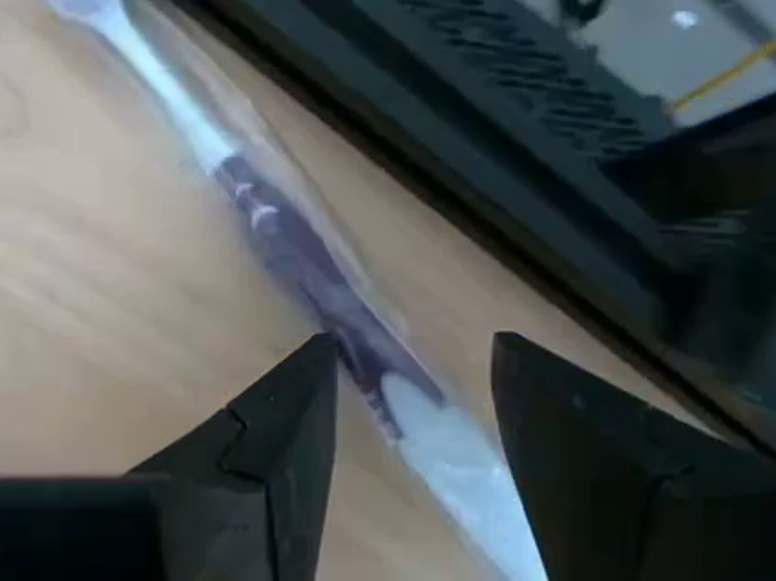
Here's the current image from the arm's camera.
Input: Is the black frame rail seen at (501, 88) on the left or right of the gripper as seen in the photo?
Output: right
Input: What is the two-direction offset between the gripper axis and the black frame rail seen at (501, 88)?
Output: 19 millimeters right, 45 millimeters up
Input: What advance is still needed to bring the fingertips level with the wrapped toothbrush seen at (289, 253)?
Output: 12 millimeters
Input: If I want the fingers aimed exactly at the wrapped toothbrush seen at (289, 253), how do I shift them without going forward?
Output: 23 millimeters left, 16 millimeters up
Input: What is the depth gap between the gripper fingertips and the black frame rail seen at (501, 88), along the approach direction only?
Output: 27 millimeters
